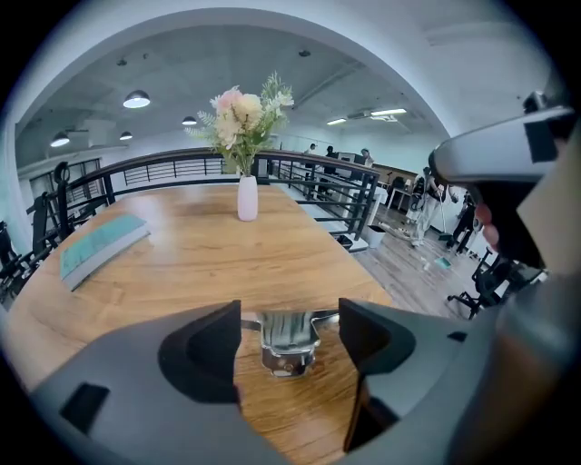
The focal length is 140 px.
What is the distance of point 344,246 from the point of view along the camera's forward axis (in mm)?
1260

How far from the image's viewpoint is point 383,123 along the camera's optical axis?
329.3 cm

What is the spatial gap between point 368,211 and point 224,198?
149.0cm

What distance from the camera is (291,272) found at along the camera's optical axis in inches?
9.20

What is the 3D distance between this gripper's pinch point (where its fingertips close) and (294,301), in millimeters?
87

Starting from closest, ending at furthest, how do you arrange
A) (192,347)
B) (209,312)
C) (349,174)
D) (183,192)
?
(192,347)
(209,312)
(183,192)
(349,174)

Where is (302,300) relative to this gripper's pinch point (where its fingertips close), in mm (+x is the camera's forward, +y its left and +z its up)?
(78, -9, -43)

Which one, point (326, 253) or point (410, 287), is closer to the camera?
point (326, 253)

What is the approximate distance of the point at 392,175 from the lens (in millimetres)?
3621

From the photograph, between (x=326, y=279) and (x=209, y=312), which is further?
(x=326, y=279)

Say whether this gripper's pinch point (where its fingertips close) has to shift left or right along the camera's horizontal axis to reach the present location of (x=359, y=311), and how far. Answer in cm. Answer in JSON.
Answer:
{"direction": "right", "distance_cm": 2.8}

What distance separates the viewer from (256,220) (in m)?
0.394

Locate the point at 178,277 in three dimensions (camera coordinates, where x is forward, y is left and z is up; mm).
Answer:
(183, 185, -72)

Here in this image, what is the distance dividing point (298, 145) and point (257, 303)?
19.106 ft

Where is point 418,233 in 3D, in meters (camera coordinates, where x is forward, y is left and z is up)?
(2.041, -2.431, 0.001)

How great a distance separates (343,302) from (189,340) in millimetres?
88

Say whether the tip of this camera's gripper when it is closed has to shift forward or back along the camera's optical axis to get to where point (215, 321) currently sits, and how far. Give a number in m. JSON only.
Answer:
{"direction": "back", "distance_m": 0.054}

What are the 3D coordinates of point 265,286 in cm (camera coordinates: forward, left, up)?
(20.2, 3.9, -8.1)

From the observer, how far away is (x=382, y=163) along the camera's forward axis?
3.778 meters

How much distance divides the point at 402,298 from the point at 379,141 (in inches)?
195.87

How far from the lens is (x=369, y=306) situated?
64 millimetres

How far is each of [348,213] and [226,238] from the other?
6.631 ft

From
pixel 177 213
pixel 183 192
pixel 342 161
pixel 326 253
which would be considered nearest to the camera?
pixel 326 253

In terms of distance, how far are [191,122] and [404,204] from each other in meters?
7.636

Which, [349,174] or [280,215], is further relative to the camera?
[349,174]

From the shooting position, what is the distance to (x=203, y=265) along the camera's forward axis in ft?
0.709

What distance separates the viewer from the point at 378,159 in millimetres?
3870
